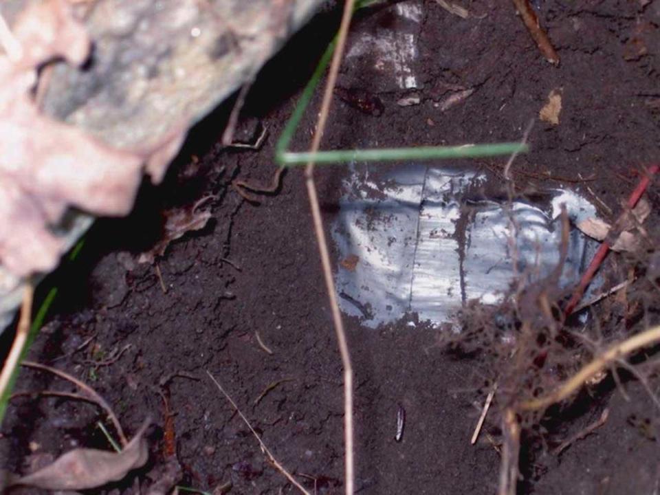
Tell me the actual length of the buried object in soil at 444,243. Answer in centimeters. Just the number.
8.9
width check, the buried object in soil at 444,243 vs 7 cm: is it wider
No
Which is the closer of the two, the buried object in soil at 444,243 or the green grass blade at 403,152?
green grass blade
